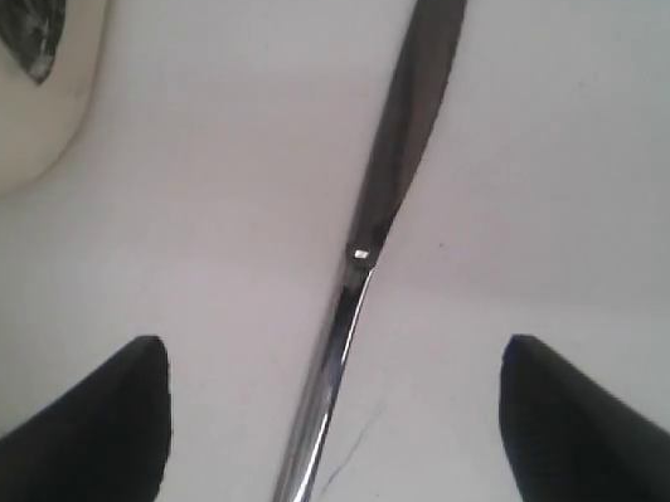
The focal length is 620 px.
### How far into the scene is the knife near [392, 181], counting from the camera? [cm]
19.7 cm

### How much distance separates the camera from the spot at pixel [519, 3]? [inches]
7.5 in

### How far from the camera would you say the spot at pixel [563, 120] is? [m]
0.186 m

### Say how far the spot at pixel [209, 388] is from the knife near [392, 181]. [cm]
9.6 cm

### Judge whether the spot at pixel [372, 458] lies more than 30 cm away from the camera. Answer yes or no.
No

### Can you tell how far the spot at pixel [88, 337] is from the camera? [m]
0.232 m

